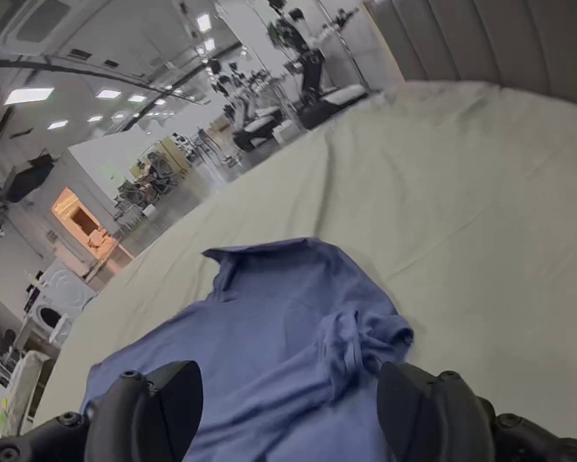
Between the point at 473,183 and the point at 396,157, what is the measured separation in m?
0.176

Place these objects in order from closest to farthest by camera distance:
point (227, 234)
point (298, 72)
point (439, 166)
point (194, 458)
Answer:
point (194, 458)
point (439, 166)
point (227, 234)
point (298, 72)

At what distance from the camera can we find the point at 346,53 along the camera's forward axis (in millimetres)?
2692

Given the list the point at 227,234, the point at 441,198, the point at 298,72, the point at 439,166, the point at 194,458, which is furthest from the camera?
the point at 298,72

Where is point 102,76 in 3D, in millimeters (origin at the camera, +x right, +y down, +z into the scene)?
(-4785, -4241, 4521)

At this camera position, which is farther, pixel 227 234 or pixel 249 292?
pixel 227 234

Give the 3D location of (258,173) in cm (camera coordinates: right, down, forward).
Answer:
(-10.2, -19.5, 82.6)

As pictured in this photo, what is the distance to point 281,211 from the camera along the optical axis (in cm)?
49.4

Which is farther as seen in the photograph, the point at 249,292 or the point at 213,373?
the point at 249,292

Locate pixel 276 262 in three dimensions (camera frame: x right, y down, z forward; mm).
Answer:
(-17, 43, 337)

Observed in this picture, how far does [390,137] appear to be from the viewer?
1.655ft

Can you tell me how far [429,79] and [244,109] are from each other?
3406 mm

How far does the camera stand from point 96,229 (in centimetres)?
622.6

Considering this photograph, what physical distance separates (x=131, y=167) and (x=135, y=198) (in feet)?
5.162

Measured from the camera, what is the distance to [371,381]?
0.548ft

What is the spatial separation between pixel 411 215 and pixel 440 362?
192 millimetres

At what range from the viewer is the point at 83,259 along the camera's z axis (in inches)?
236.94

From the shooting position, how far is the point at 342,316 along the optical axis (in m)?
0.214

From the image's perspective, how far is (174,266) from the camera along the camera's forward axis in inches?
23.54

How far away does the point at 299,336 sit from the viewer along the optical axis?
0.236m

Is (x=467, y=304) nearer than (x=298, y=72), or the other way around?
(x=467, y=304)

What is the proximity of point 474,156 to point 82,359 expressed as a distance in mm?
1082

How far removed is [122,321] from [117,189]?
24.355ft
